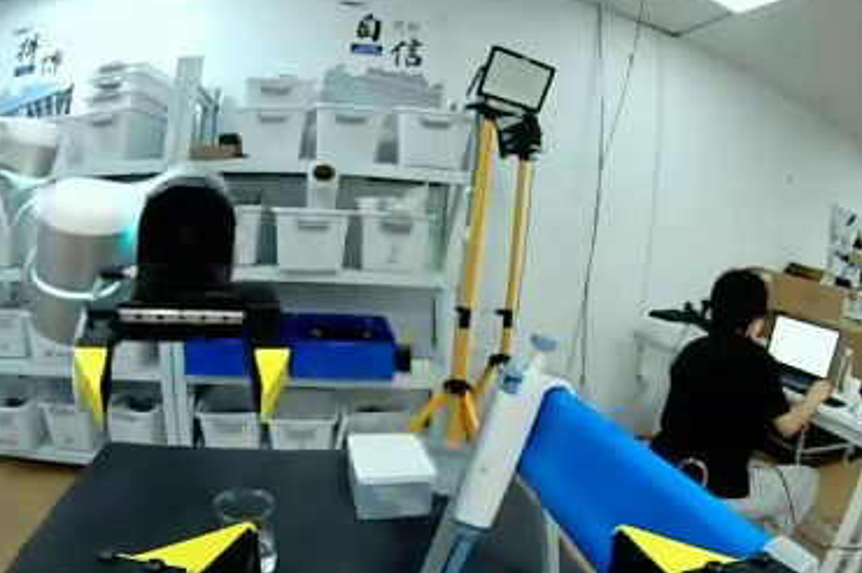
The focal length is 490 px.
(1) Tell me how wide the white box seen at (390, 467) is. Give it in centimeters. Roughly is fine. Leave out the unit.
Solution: 11
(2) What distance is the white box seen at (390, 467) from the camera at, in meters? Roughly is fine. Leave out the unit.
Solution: 0.63
